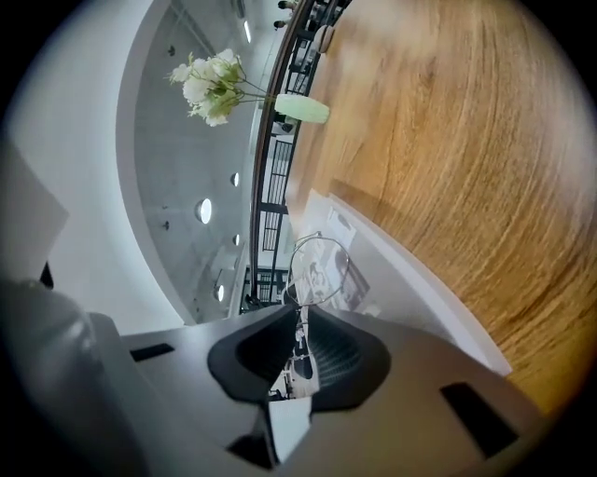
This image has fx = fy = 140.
**Estimate, in the real 3D scene, the distance from the spot at pixel 331,223 to the spot at pixel 355,227. Tell me briefly.**
About 4.2 cm, straight-line.

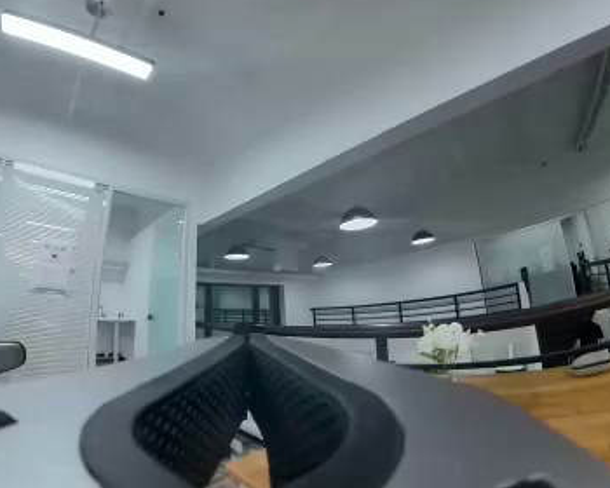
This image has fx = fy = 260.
**Estimate, in the real 3D scene, the distance from the spot at pixel 28,180 to the spot at pixel 210,124. Tell me briefly.**
About 233.4 cm, straight-line.

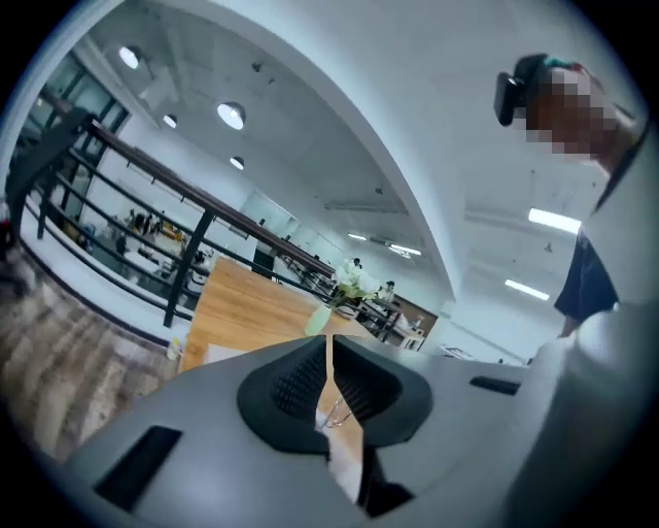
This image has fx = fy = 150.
**Estimate, in the real 3D scene, the distance from the spot at pixel 421,197 to the spot at pixel 424,205. Tell me briefly.**
About 13.4 cm, straight-line.

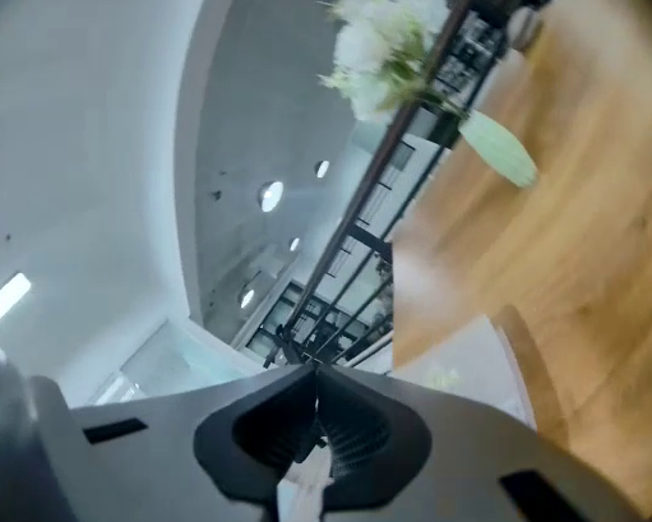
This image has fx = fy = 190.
**Estimate, in the real 3D scene, the distance from the spot at pixel 189,160 to the spot at pixel 304,299. Tell me briefly.**
About 134.2 cm, straight-line.

